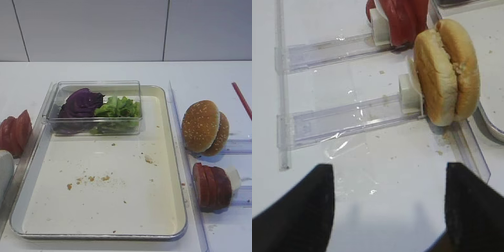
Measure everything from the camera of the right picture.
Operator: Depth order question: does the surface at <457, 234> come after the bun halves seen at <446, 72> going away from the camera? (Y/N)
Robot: N
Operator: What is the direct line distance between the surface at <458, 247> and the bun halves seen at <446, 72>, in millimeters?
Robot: They're about 166 millimeters apart.
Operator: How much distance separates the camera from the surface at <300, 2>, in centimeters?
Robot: It's 43.8 centimeters away.
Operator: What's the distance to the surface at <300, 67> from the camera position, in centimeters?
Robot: It's about 37.5 centimeters away.
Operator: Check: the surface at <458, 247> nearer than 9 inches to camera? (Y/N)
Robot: Y
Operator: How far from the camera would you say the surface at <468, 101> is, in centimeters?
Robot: Depth: 25.0 centimeters.
